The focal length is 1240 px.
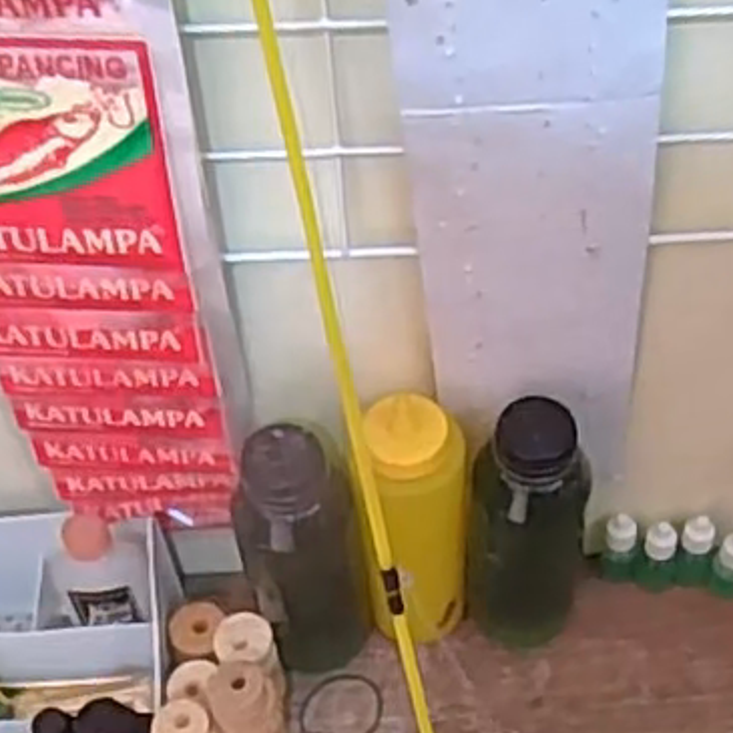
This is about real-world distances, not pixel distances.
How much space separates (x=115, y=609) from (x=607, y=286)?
1.066ft

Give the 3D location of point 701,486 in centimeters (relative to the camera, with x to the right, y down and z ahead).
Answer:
(19.8, 7.1, 71.7)

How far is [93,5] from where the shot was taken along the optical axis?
1.420 ft

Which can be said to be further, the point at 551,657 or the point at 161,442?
the point at 551,657

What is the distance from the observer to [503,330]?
1.929 ft

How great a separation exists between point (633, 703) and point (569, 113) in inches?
14.90

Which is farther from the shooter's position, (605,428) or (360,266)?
(605,428)

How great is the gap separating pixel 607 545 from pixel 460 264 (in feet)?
0.836

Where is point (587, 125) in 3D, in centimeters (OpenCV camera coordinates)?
(8.5, -9.2, 47.9)

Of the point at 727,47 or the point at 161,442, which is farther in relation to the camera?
the point at 161,442

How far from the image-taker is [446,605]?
2.328ft

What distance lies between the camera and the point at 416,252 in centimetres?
54.5

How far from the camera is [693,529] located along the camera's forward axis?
2.368 feet

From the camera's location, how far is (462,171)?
1.630 feet

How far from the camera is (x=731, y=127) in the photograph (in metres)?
0.495

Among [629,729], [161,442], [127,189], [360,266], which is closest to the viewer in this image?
[127,189]

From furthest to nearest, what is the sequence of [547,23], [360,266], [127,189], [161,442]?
[161,442]
[360,266]
[127,189]
[547,23]

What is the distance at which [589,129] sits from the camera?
1.574 feet

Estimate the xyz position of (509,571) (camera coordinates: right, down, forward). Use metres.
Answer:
(0.076, 0.109, 0.651)

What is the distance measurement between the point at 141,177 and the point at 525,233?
0.158 meters

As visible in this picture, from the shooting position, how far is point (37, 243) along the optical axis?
50.2 centimetres

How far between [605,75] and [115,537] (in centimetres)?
37.4

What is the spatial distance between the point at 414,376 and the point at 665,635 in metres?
0.246
